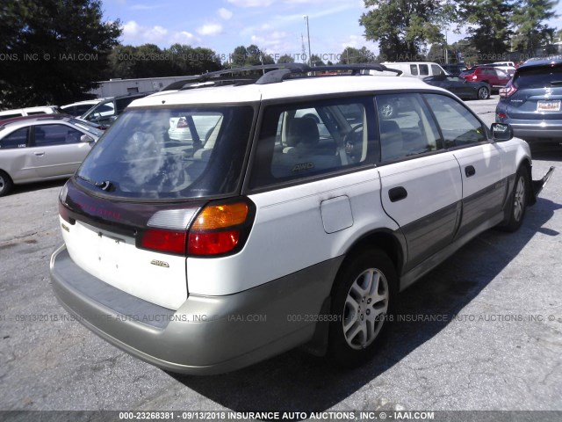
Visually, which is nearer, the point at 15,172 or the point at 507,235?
the point at 507,235

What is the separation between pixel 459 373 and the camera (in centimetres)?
291

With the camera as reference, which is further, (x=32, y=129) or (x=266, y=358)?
(x=32, y=129)

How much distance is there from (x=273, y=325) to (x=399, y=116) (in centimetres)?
192

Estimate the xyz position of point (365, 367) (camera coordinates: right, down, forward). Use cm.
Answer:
(54, 99, 303)

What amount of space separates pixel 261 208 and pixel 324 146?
734 mm

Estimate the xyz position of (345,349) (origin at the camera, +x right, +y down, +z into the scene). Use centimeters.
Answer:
(39, 83, 286)

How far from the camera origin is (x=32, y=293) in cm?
440

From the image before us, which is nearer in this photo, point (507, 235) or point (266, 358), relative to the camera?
point (266, 358)

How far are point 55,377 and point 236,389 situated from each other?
3.93ft

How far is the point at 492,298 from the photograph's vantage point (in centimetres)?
383

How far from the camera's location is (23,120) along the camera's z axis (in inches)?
393

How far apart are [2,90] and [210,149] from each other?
29.2m

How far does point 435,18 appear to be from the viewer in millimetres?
44062

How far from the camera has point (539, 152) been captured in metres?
9.59

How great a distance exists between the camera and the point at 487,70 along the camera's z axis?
25.7 m

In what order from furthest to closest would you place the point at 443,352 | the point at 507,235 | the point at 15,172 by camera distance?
the point at 15,172
the point at 507,235
the point at 443,352

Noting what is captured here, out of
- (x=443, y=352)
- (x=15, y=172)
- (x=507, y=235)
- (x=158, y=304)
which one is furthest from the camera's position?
(x=15, y=172)

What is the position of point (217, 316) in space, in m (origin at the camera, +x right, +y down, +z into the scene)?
(-0.30, 0.49, 2.22)

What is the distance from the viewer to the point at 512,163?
4.79 meters

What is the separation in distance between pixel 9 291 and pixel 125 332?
2655mm

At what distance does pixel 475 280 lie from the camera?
4.20 metres

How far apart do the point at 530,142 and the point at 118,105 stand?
11.3 metres
